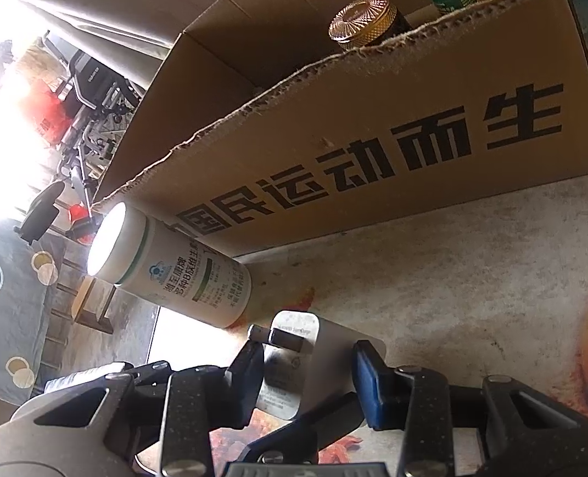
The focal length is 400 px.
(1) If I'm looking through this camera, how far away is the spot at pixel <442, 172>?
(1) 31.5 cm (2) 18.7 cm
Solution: 2
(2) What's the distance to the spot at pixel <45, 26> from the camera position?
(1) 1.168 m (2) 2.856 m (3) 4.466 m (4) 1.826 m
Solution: 1
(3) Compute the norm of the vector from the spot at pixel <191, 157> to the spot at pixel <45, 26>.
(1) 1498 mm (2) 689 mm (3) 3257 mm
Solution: 1
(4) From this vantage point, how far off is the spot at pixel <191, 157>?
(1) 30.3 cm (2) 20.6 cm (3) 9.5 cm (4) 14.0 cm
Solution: 2
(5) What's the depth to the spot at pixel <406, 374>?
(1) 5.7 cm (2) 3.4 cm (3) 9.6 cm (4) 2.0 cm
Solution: 3
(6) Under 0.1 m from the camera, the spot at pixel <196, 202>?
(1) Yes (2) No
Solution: 2
